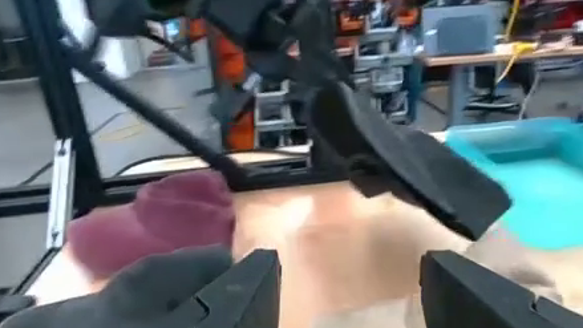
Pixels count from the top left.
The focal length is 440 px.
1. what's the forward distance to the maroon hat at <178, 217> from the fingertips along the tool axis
Around 352 millimeters.
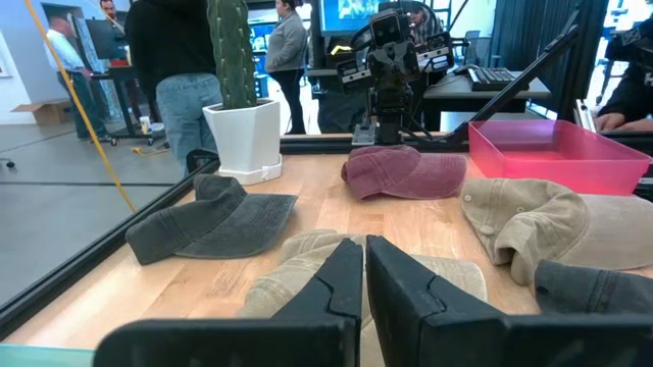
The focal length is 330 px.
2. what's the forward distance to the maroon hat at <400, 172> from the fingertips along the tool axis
Around 419 millimeters.
